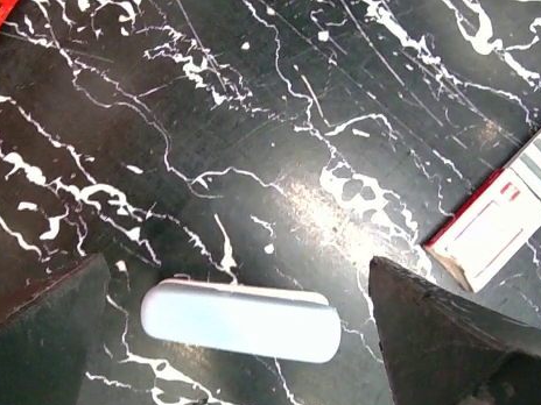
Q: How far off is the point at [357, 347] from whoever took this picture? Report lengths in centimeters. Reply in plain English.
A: The point at [357, 347] lies at roughly 28.1 cm from the camera.
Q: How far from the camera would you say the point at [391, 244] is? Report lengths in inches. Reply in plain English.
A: Measured from the camera, the point at [391, 244] is 11.2 in away.
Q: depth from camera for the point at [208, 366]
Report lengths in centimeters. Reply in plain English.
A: Along the camera's viewing axis, the point at [208, 366] is 27.3 cm out.
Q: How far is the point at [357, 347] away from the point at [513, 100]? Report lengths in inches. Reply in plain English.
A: The actual distance between the point at [357, 347] and the point at [513, 100] is close to 7.2 in.
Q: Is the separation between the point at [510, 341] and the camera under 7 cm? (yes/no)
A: no
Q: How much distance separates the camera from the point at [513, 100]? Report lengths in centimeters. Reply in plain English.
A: The point at [513, 100] has a depth from the camera of 29.5 cm.
